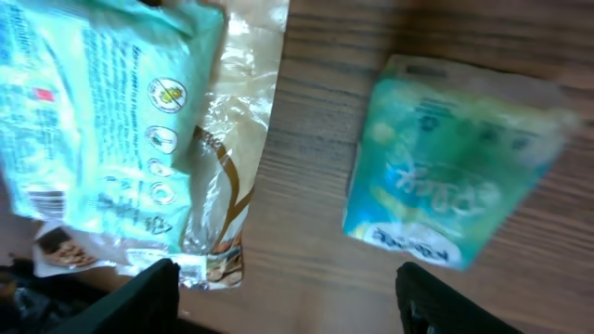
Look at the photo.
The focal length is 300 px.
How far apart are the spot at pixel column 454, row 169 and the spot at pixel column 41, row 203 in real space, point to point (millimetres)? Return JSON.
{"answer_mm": 171}

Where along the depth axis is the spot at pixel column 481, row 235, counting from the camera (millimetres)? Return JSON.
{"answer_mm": 105}

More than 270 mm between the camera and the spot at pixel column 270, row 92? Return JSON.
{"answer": false}

